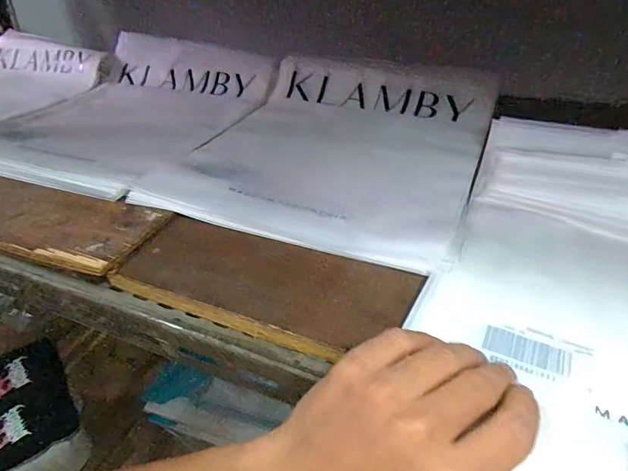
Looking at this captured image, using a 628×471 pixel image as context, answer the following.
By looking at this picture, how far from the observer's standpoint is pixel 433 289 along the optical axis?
30.6 centimetres

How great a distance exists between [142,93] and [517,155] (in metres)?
0.60

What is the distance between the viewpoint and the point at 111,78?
2.445 ft

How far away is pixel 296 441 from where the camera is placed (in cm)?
20.4

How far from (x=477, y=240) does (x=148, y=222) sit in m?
0.29

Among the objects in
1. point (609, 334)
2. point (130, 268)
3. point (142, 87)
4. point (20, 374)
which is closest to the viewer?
point (609, 334)

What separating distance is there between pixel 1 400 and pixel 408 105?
0.91 meters

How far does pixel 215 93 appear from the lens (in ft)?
2.26

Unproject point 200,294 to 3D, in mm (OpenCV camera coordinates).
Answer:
(-86, 44, 317)

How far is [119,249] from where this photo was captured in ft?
1.16

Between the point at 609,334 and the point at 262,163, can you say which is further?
the point at 262,163

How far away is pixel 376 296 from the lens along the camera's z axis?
0.997 ft

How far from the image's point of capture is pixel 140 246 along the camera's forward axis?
361mm

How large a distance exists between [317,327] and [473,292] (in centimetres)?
11.3

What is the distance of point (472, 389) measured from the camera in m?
0.20

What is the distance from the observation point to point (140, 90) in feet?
2.39

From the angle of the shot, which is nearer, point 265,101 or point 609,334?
point 609,334

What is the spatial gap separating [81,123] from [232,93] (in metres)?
0.23

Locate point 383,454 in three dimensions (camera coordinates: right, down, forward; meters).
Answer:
(0.030, 0.094, 0.184)

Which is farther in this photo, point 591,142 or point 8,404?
point 8,404

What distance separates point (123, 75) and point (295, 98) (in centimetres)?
34.1

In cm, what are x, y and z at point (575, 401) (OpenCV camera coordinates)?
(14.0, 8.9, 23.6)

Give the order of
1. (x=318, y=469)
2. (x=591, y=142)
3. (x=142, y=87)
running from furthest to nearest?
(x=142, y=87) → (x=591, y=142) → (x=318, y=469)
